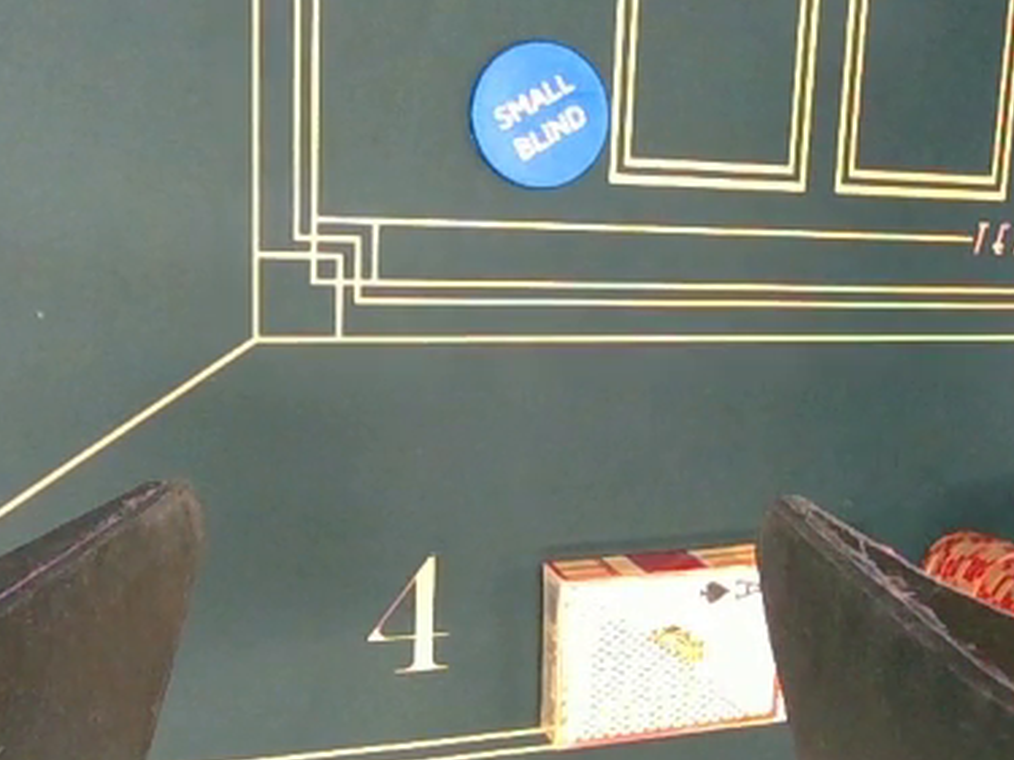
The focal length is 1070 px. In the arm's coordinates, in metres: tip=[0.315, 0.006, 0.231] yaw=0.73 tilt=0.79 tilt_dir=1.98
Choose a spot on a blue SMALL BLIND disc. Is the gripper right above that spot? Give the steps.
Blue SMALL BLIND disc: at (542, 109)
Where the gripper would land: (311, 351)
Error right in the picture ≈ 0.079 m
Error up in the picture ≈ 0.081 m
Picture right, in the arm's axes = (cos(yaw), sin(yaw)) = (cos(0.73), sin(0.73)) = (0.745, 0.667)
Picture up, in the arm's axes = (-sin(yaw), cos(yaw)) = (-0.667, 0.745)
Move = error right · picture right + error up · picture up = 0.079 · (0.745, 0.667) + 0.081 · (-0.667, 0.745) = (0.005, 0.113) m
Target = tip + move = (0.315, 0.006) + (0.005, 0.113) = (0.320, 0.119) m
Length of the move = √(0.005² + 0.113²) = 0.113 m
Lined up (within 0.02 m)? 0.113 ≥ 0.02, so no
